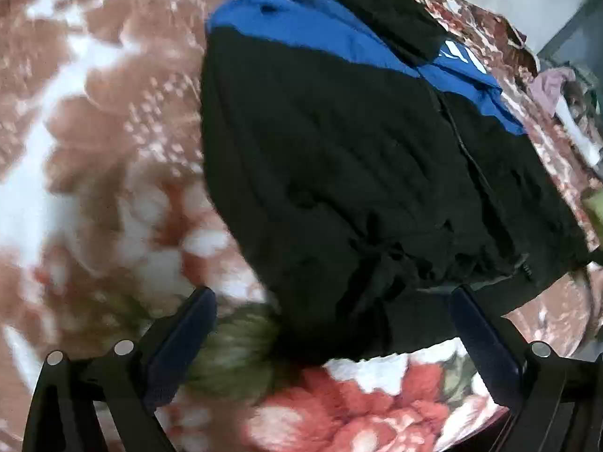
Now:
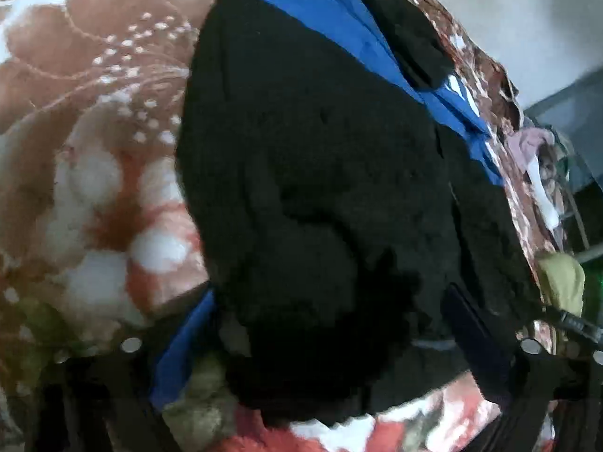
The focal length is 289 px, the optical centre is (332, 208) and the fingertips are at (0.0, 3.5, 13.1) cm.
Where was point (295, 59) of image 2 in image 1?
[281, 78]
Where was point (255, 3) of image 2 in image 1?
[239, 40]
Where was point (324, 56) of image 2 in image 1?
[310, 65]
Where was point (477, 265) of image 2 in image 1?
[503, 216]
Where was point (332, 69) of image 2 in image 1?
[316, 76]
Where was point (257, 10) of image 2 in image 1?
[241, 46]
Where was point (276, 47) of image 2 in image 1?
[263, 74]
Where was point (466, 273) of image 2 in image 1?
[490, 221]
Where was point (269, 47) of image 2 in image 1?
[257, 76]
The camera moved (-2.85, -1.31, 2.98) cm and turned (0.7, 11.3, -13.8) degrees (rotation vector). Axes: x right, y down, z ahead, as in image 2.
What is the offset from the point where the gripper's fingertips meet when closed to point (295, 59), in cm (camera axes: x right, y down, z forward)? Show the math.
Match in image 1: (281, 78)
Lens distortion: noticeable, but triangulation still works here
With the camera's turn undone = (281, 78) rotated by (-0.7, -11.3, 13.8) degrees = (255, 61)
Disparity in x = 255 - 295 = -40 px
Pixels from centre = 255 - 332 = -77 px
Depth = (focal length * move right - pixels from centre * move ahead) / disparity = (289 * (-2.85) - (-77) * 2.98) / (-40) = (-823.65 - (-229.46)) / (-40) = -594.19 / (-40) = 14.9 cm
Right of the camera ≈ -2.1 cm
Down from the camera ≈ -8.6 cm
Offset = (right, down, depth) - fingertips = (-2.1, -8.6, 14.9) - (0.0, 3.5, 13.1) = (-2.1, -12.1, 1.8) cm
Between the fingers? no
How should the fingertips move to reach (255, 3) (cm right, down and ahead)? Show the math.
Match in image 1: (239, 40)
Lens distortion: too large to triangulate
Depth ≈ 15.7 cm
Right of the camera ≈ -5.3 cm
Down from the camera ≈ -14.2 cm
Offset = (right, down, depth) - fingertips = (-5.3, -14.2, 15.7) - (0.0, 3.5, 13.1) = (-5.3, -17.7, 2.6) cm
Between the fingers? no
